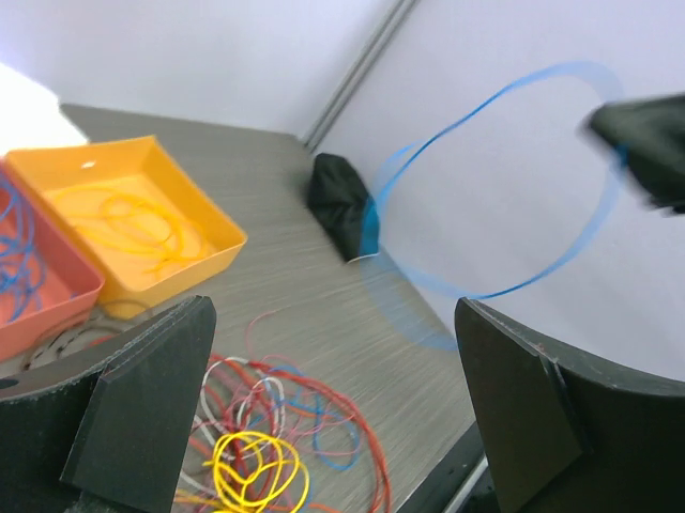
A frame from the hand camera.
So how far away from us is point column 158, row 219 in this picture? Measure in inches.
22.0
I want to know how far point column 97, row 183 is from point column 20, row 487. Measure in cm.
56.3
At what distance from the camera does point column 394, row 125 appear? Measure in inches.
34.7
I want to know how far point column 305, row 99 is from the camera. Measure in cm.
90.4
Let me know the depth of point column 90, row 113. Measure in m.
0.621
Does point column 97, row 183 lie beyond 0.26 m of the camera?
Yep.
